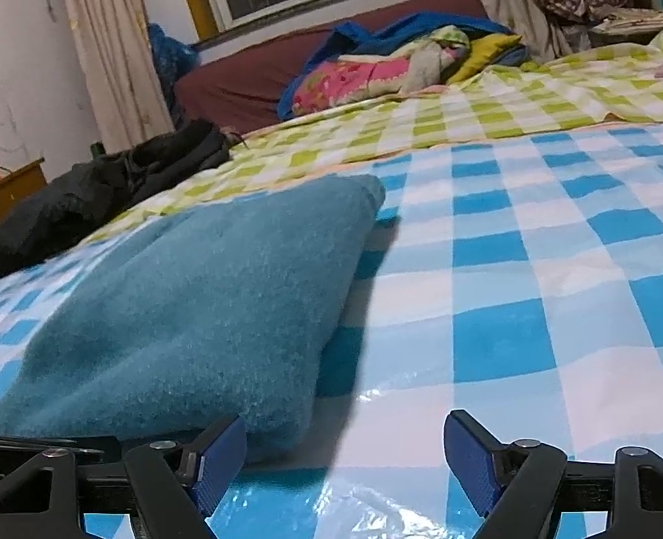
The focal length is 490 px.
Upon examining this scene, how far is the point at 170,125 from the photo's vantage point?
92.05 inches

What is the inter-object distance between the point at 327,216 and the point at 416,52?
1.638 m

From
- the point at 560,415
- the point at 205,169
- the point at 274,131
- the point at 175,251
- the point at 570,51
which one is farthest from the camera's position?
the point at 570,51

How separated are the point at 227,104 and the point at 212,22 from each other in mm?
553

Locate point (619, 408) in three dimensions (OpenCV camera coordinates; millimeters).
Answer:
(127, 60, 184)

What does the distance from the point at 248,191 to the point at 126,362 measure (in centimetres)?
53.1

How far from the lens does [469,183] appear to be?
0.501 meters

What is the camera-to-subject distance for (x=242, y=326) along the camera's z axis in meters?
0.235

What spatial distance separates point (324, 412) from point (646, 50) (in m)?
1.345

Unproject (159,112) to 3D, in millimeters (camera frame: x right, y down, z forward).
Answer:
(-870, -805, 2301)

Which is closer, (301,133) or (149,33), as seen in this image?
(301,133)

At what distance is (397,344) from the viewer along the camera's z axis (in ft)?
0.923

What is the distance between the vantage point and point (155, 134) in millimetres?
2314

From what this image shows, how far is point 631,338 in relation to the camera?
21.7cm

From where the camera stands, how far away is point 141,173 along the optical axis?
1077 mm

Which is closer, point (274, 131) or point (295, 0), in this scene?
point (274, 131)

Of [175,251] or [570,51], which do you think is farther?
[570,51]

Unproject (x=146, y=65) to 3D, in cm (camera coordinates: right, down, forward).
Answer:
(-93.8, -104.8, 223.1)

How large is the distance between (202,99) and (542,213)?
2250mm

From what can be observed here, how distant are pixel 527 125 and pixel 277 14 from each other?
193.8 cm

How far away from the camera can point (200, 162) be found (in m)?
1.090

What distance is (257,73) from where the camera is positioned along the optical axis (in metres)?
2.178

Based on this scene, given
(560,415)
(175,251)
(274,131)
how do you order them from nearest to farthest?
(560,415) < (175,251) < (274,131)
